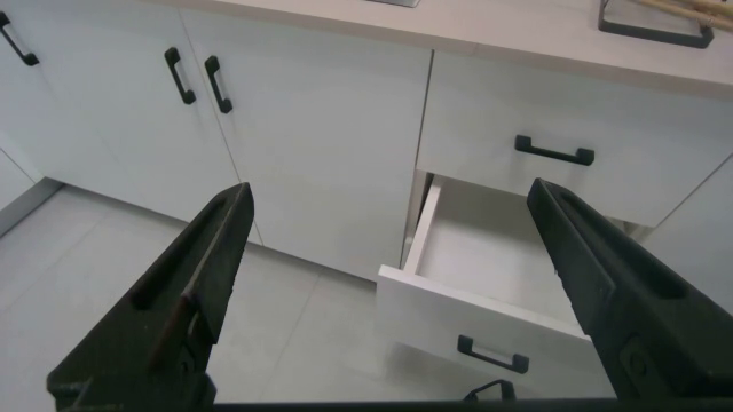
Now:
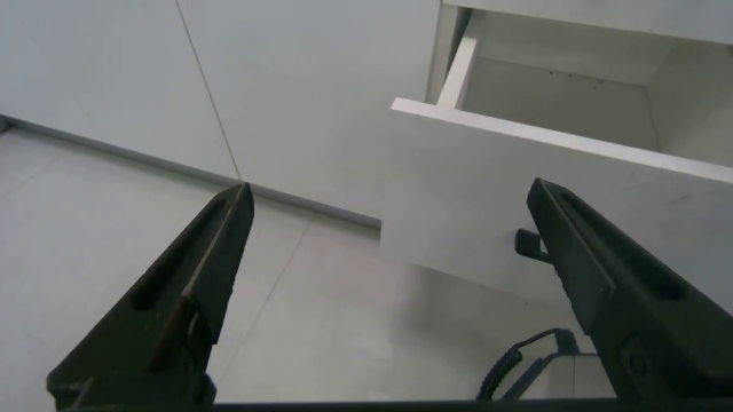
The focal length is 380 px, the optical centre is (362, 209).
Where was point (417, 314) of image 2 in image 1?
[403, 356]
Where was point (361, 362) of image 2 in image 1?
[359, 396]
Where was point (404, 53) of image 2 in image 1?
[392, 190]
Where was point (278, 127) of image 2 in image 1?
[297, 219]
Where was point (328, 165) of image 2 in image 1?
[334, 245]
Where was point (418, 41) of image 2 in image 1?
[401, 186]
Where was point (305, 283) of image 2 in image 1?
[315, 330]
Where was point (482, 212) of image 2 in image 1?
[437, 327]
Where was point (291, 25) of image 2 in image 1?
[310, 165]
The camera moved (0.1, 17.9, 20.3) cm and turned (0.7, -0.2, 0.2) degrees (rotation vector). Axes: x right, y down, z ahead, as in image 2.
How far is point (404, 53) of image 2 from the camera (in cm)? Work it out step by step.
Same point in image 1: (392, 190)
Lens distortion: small
With the camera's turn undone = (392, 190) rotated by (-0.7, 0.2, -0.2) degrees = (393, 195)
Shift in y = 195 - 53 = 142 px
Pixels from centre = 195 - 209 = -14 px
Depth = (focal length * move down - pixels from centre * move ahead) / shift = (380 * 17.9 - (-14) * 20.3) / 142 = (6802 - (-284.2)) / 142 = 7086.2 / 142 = 49.9 cm
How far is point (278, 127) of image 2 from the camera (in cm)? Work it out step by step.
Same point in image 1: (297, 219)
Lens distortion: small
With the camera's turn undone = (297, 219) rotated by (-0.7, 0.2, -0.2) degrees = (298, 224)
Shift in y = 224 - 127 = 97 px
Pixels from centre = 224 - 209 = 15 px
Depth = (focal length * move down - pixels from centre * move ahead) / shift = (380 * 17.9 - 15 * 20.3) / 97 = (6802 - 304.5) / 97 = 6497.5 / 97 = 67.0 cm
